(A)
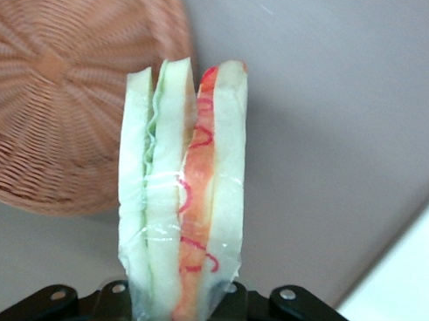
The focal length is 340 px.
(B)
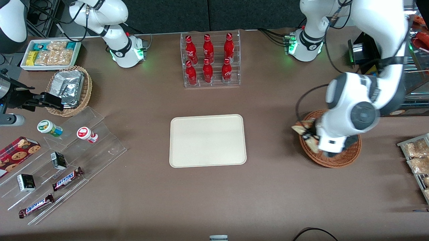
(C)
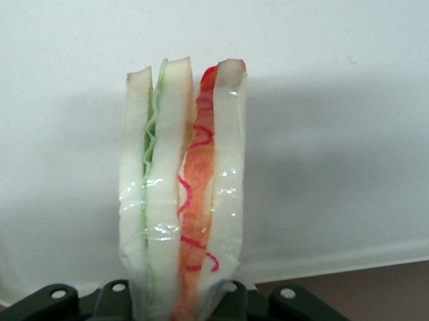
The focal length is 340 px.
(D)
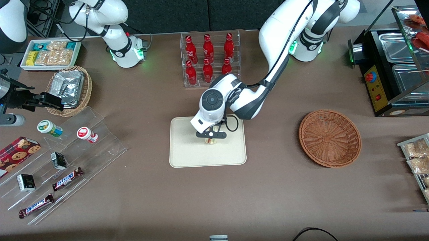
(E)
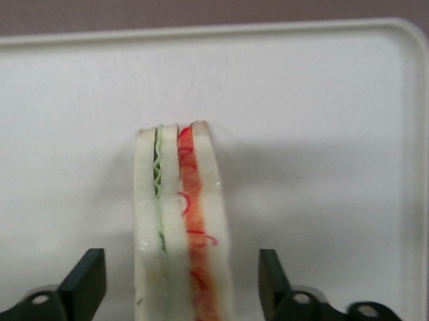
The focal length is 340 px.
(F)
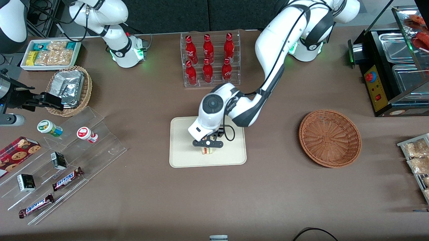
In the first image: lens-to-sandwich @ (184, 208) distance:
11cm.
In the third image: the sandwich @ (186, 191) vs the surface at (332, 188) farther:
The surface at (332, 188).
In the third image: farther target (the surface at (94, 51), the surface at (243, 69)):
The surface at (94, 51).
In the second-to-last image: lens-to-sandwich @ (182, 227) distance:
17cm.
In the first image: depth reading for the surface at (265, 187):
37cm.
